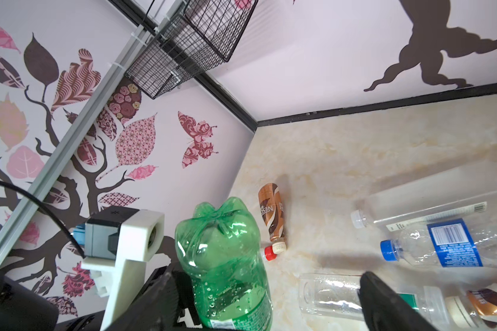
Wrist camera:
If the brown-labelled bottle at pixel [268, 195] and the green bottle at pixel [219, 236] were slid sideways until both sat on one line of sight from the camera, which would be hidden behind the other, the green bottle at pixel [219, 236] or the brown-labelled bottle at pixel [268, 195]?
The brown-labelled bottle
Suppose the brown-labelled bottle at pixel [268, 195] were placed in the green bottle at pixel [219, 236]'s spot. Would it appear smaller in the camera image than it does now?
No
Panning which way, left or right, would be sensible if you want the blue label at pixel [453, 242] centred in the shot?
Right
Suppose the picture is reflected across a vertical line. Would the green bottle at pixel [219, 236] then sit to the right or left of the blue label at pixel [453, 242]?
Right
